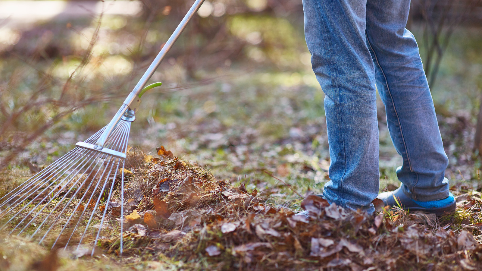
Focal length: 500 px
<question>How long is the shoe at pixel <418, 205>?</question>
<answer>about 0.9 ft</answer>
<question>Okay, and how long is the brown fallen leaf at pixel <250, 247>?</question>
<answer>about 0.3 ft</answer>
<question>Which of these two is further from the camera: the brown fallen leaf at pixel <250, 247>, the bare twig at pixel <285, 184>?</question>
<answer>the bare twig</answer>
